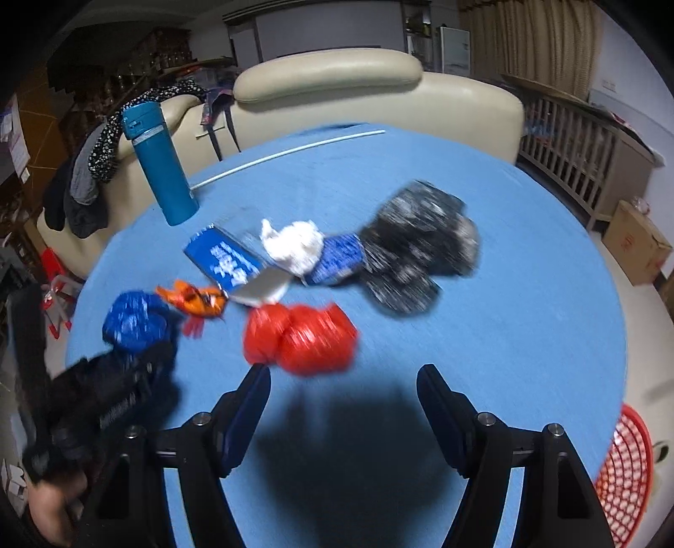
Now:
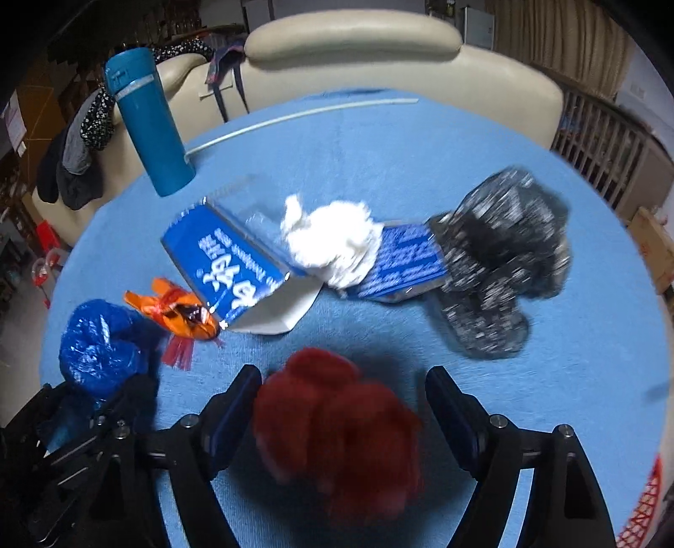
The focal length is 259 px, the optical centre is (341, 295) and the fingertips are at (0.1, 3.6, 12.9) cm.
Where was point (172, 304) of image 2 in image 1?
[192, 290]
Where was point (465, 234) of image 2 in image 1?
[377, 232]
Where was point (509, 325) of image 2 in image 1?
[419, 293]
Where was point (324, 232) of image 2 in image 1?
[287, 240]
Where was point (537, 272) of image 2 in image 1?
[444, 253]
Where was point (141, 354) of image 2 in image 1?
[166, 327]
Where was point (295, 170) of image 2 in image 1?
[277, 201]
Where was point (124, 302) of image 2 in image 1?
[155, 292]
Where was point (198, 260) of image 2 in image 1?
[210, 260]
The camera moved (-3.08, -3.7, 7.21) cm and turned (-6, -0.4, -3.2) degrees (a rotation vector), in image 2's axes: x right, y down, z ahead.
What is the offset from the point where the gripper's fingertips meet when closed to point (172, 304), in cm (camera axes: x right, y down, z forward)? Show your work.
Same point in image 1: (192, 290)
Lens distortion: too large to triangulate
Estimated depth: about 13.3 cm
Right of the camera: about -10.2 cm
Down from the camera: about 0.5 cm
Offset = (right, down, depth) - fingertips = (-10.2, 0.5, 13.3) - (0.1, 3.6, 12.9) = (-10.3, -3.1, 0.4) cm
Between the fingers? no
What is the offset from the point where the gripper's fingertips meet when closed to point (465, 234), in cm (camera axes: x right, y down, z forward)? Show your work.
Same point in image 1: (377, 232)
Lens distortion: too large to triangulate
Estimated depth: about 12.0 cm
Right of the camera: about 6.4 cm
Down from the camera: about -3.2 cm
Offset = (right, down, depth) - fingertips = (6.4, -3.2, 12.0) - (0.1, 3.6, 12.9) = (6.3, -6.8, -0.9) cm
Between the fingers? no
